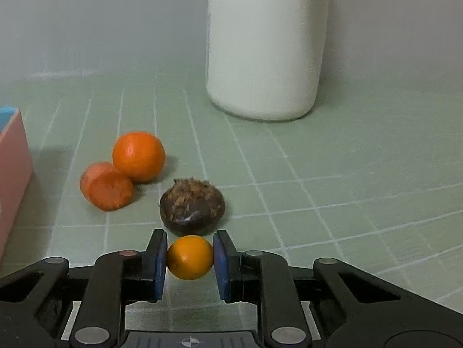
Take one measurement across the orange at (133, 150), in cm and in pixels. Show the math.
True span ≈ 3.9 cm
Opposite edges: (118, 138), (160, 171)
Span in the image = √((160 − 118)² + (171 − 138)²) = 53 px
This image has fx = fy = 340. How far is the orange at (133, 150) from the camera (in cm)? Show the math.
Depth = focal length × true span / span in the image = 340 × 3.9 / 53 = 25.0 cm
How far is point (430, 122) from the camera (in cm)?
35.6
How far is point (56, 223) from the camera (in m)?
0.215
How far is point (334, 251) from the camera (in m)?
0.194
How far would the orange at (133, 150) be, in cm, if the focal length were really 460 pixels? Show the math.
Depth = focal length × true span / span in the image = 460 × 3.9 / 53 = 33.8 cm
